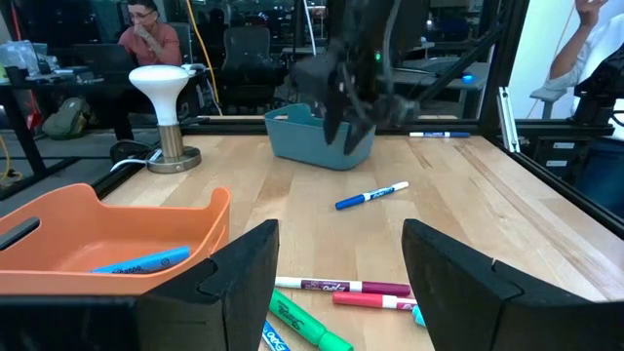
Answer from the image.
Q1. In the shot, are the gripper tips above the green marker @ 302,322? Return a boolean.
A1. true

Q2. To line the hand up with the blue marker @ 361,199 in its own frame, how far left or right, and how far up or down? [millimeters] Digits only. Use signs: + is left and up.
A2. -57, -131

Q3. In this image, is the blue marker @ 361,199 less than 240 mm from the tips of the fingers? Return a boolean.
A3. false

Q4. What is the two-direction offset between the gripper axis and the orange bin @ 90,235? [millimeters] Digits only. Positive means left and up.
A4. 277, -134

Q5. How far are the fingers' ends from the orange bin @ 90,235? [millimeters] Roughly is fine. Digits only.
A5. 382

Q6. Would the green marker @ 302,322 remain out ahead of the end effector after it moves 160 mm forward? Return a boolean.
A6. false

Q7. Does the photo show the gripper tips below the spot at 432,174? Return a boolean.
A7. true

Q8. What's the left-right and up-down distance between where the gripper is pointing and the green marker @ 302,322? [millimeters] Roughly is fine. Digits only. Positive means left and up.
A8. 21, -149

